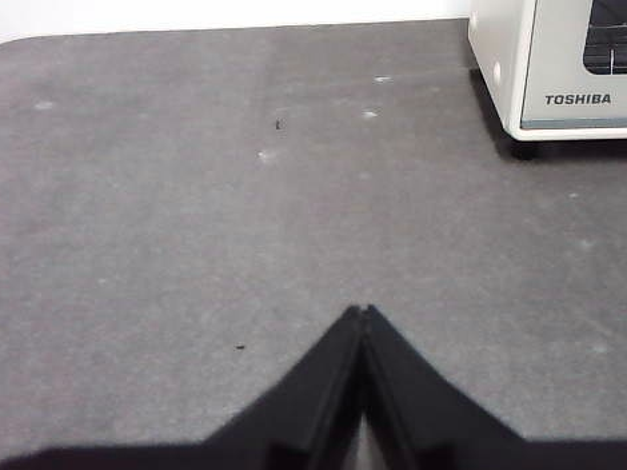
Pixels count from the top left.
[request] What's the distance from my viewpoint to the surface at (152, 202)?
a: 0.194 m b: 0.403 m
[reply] b
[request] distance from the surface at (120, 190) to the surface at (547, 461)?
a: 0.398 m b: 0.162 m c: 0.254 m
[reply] a
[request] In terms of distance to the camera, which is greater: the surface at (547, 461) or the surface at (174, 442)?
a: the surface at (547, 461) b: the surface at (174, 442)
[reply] b
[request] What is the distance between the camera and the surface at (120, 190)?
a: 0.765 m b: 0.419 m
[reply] b
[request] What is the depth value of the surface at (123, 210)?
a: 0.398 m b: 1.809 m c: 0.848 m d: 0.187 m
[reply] a
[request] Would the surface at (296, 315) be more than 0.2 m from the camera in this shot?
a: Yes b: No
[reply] a
